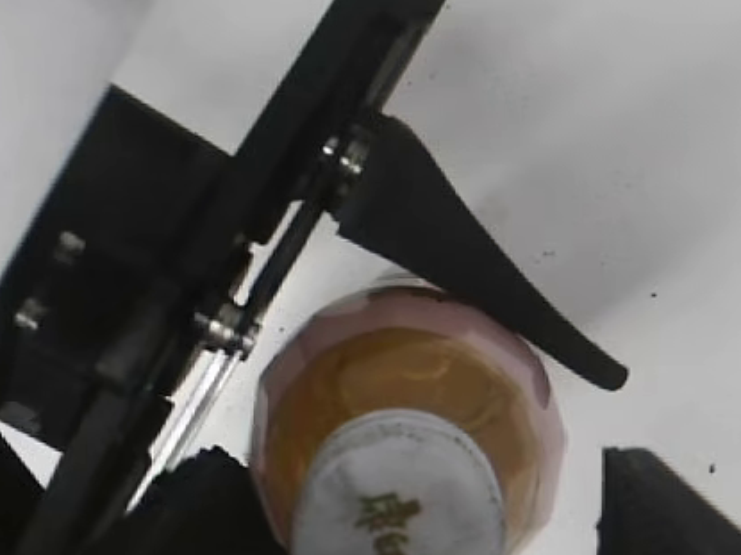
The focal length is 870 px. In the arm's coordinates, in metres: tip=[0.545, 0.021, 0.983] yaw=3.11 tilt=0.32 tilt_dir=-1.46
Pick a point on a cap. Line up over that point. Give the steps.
Cap: pixel (397, 534)
Where the gripper would land: (419, 517)
Error right in the picture ≈ -0.002 m
Error up in the picture ≈ 0.003 m
Picture right, in the arm's axes = (cos(yaw), sin(yaw)) = (cos(3.11), sin(3.11)) = (-1.000, 0.032)
Picture up, in the arm's axes = (-sin(yaw), cos(yaw)) = (-0.032, -1.000)
Move = error right × picture right + error up × picture up = -0.002 × (-1.000, 0.032) + 0.003 × (-0.032, -1.000) = (0.002, -0.003) m
Target = tip + move = (0.545, 0.021) + (0.002, -0.003) = (0.547, 0.018) m
Length of the move = √(0.002² + (-0.003)²) = 0.004 m
Lined up already (within 0.02 m)? 0.004 < 0.02, so yes
